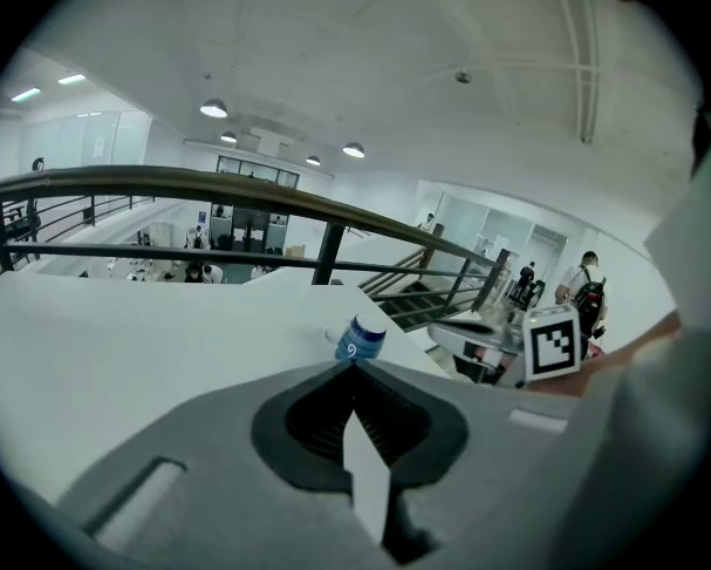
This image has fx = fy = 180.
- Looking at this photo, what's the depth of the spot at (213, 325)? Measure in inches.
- About 11.0 inches
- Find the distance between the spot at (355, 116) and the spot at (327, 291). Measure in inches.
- About 187.1 inches
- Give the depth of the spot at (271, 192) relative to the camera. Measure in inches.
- About 16.8 inches
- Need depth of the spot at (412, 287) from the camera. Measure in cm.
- About 381.8 centimetres
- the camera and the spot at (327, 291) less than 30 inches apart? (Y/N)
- Y
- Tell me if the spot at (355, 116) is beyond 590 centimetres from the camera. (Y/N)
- N
